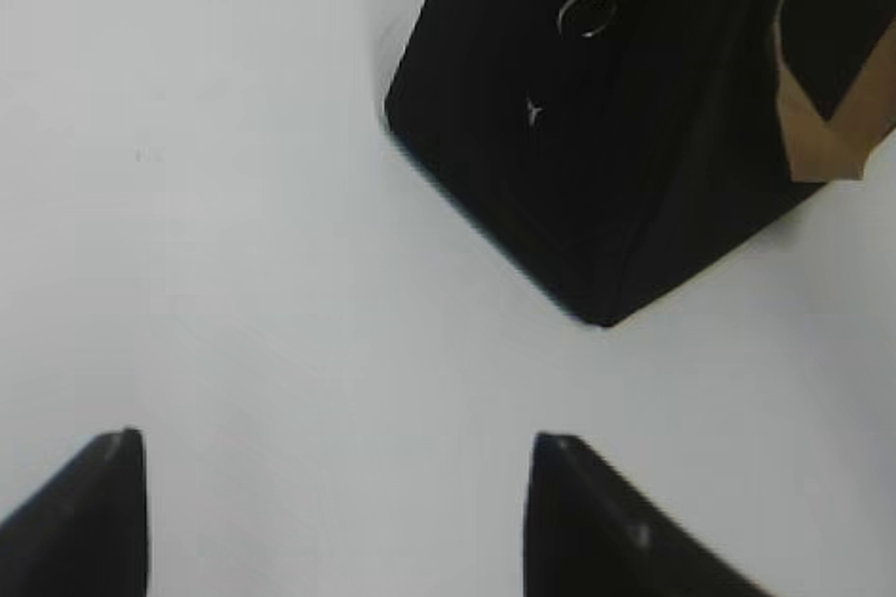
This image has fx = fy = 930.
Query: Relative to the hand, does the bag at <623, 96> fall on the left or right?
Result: Right.
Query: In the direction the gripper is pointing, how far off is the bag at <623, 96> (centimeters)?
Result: About 23.8 centimeters.
